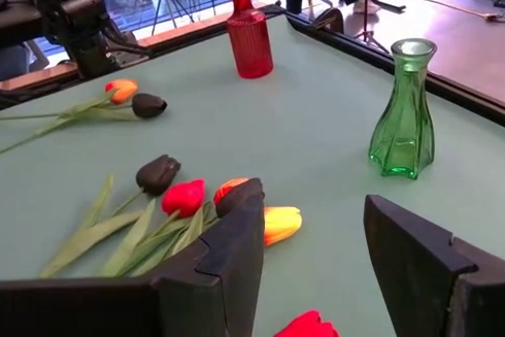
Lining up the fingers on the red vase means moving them 0.073 m to the left and 0.058 m up.
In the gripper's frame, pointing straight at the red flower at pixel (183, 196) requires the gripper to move down.
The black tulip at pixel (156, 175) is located 0.279 m from the end effector's fingertips.
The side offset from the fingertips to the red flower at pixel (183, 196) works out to 0.113 m to the left.
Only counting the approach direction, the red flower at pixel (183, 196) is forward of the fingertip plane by 0.190 m.
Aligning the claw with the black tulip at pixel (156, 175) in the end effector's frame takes 0.150 m to the left and 0.089 m down.
